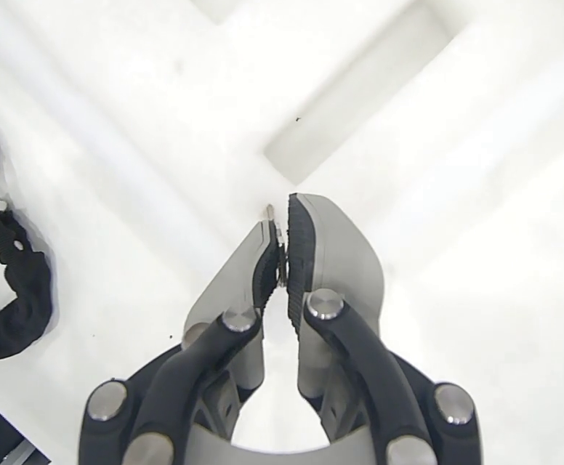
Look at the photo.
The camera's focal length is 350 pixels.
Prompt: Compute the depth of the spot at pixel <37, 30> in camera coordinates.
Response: 15.9 centimetres

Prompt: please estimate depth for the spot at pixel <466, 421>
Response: 7.1 centimetres

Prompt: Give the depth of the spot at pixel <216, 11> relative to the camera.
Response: 15.2 centimetres

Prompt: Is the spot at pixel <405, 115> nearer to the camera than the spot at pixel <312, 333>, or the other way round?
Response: the spot at pixel <312, 333>

